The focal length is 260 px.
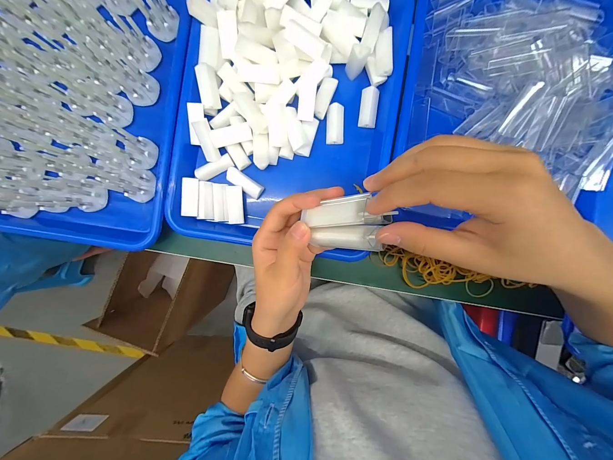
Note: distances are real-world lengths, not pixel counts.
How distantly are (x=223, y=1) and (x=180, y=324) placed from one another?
2.123 feet

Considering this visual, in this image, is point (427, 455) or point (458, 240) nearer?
point (458, 240)

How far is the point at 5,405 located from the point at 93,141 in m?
1.475

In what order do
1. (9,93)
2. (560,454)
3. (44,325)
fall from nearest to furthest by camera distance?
1. (560,454)
2. (9,93)
3. (44,325)

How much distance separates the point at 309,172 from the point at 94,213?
0.271 metres

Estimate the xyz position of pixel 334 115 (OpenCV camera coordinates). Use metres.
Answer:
(0.034, -0.137, 0.311)

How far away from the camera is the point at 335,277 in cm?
34.1

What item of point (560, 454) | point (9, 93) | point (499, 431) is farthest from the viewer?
point (9, 93)

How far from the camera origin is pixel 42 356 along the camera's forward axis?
114.1 centimetres

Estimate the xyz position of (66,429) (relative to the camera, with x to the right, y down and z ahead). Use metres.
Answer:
(-0.507, 0.423, 0.548)

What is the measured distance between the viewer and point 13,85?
0.297 meters

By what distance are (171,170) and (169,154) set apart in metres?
0.018

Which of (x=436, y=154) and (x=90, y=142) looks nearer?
(x=436, y=154)

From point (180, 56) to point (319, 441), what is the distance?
16.13 inches

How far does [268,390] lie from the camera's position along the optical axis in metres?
0.259

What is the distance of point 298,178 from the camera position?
0.327 meters

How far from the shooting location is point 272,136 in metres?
0.300

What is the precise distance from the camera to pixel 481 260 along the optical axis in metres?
0.154

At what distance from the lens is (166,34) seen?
0.309 meters

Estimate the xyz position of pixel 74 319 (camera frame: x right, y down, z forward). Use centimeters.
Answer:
(-100.0, 38.8, 111.8)

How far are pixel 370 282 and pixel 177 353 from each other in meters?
0.796

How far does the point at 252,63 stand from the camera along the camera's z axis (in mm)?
293

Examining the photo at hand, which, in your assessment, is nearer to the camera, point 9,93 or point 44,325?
point 9,93
